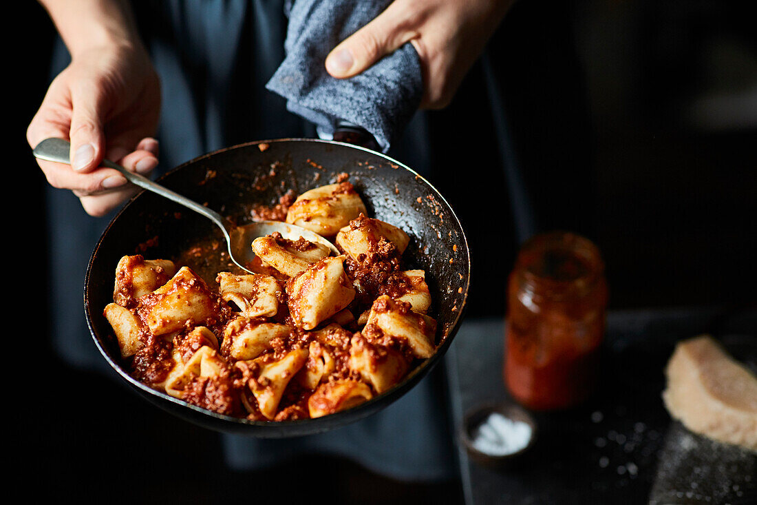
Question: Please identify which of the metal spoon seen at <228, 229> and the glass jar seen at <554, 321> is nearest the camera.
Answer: That would be the metal spoon.

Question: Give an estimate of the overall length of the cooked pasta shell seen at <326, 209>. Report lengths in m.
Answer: It measures roughly 0.052 meters.

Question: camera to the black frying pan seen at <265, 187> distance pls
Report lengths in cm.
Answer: It's 64.6 centimeters away.

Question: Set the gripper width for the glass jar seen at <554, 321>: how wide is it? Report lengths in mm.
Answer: That'd be about 84 millimeters.

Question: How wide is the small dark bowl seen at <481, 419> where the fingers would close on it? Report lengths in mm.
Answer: Just about 67 millimeters.

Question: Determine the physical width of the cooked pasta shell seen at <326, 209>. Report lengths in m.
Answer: 0.034 meters or so.

